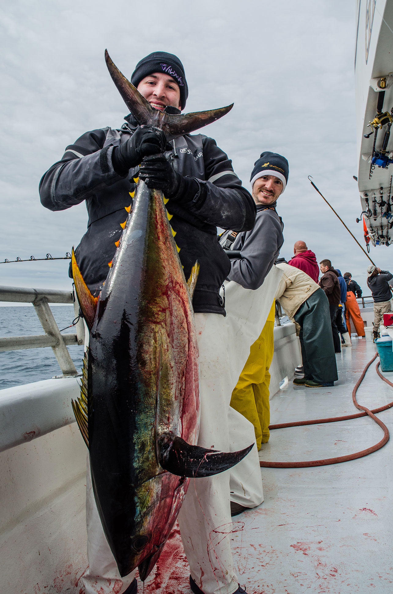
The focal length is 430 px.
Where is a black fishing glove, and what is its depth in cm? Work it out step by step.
Pixel: (167, 178)
Edges: (141, 163), (194, 196)
Size in pixels = √((194 - 141)² + (196 - 163)²) = 62 px
Physical size ≈ 17.9 cm
Distance = focal length × physical size / size in pixels = 430 × 17.9 / 62 = 124.1 cm
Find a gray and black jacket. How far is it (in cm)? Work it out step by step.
Pixel: (186, 211)
Edges: (45, 173), (250, 228)
Size in pixels = √((250 - 45)² + (228 - 173)²) = 212 px
Physical size ≈ 68.7 cm
Distance = focal length × physical size / size in pixels = 430 × 68.7 / 212 = 139.3 cm
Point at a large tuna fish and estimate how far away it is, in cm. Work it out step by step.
Pixel: (143, 372)
Edges: (108, 58), (140, 575)
Size in pixels = √((140 - 108)² + (575 - 58)²) = 518 px
Physical size ≈ 131.3 cm
Distance = focal length × physical size / size in pixels = 430 × 131.3 / 518 = 109.0 cm
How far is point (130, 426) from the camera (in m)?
1.057
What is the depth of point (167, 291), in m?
1.191
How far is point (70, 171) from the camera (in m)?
1.321
